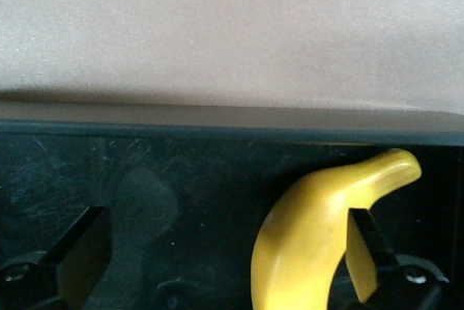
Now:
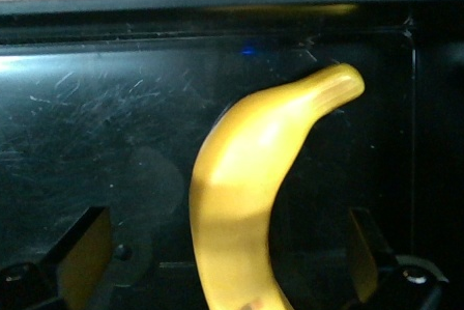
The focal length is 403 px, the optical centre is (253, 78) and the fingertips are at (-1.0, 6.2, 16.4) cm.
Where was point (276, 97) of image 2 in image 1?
[340, 179]
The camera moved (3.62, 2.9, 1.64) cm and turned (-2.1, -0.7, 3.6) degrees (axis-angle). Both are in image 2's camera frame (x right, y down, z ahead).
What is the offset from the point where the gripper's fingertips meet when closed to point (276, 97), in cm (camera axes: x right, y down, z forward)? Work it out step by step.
Match in image 1: (340, 179)
Lens distortion: small
With the camera's turn undone = (340, 179) rotated by (2.1, 0.7, -3.6) degrees = (350, 158)
Parallax in x = 350 - 276 = 74 px
Pixels from centre = 350 - 253 = 97 px
Depth = (focal length * move right - pixels from centre * move ahead) / parallax = (403 * 3.62 - 97 * 1.64) / 74 = (1458.86 - 159.08) / 74 = 1299.78 / 74 = 17.6 cm
Right of the camera = (x - centre x) * depth / focal length = (276 - 253) * 17.6 / 403 = 1.0 cm
Down from the camera = (y - centre y) * depth / focal length = (97 - 78) * 17.6 / 403 = 0.8 cm
Offset = (right, down, depth) - fingertips = (1.0, 0.8, 17.6) - (-1.0, 6.2, 16.4) = (2.0, -5.4, 1.2) cm
Would closing now pinch that exact spot? no
